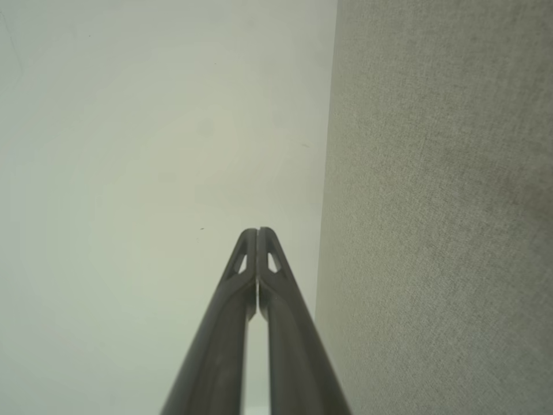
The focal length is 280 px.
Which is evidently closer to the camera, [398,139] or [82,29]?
[398,139]

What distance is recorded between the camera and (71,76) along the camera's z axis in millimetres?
387

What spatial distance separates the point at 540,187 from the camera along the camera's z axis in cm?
12.2

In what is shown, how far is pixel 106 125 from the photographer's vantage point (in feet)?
1.353

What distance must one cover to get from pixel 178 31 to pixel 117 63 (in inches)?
3.74

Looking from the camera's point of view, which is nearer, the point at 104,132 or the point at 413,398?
the point at 413,398

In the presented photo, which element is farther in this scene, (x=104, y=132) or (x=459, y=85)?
(x=104, y=132)

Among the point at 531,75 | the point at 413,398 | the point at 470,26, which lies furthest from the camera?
the point at 413,398

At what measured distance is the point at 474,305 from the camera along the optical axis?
0.156m

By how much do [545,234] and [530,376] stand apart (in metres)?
0.068

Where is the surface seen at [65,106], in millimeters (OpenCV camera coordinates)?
(-295, -141, 394)

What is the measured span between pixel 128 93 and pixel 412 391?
486mm

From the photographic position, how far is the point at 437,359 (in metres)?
0.186

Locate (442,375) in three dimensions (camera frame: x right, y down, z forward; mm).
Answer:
(111, 112, 181)

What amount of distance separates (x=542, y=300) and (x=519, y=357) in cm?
3.3

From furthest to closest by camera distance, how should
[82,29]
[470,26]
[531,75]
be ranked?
[82,29]
[470,26]
[531,75]

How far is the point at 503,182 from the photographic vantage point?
0.459 ft

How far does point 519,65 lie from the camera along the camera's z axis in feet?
0.429

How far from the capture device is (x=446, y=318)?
0.585 ft

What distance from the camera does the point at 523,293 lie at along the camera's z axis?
129mm

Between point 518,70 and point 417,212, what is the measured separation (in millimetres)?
101

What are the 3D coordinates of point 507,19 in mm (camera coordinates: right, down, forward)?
(108, -88, 136)
